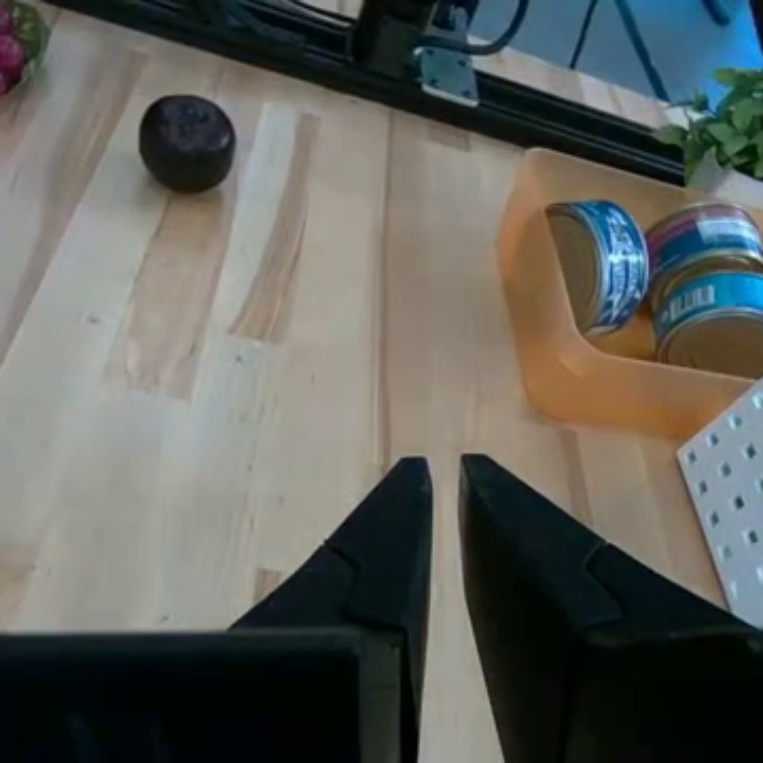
Which way, left or right, should the orange tray near (596,380) be dragged across the image to reach the dark round fruit near (187,136)? left
Does the dark round fruit near (187,136) measure over 3 cm across? yes
In the displayed image, does the orange tray near (596,380) lie down or up relative to the dark round fruit near (187,136)? down
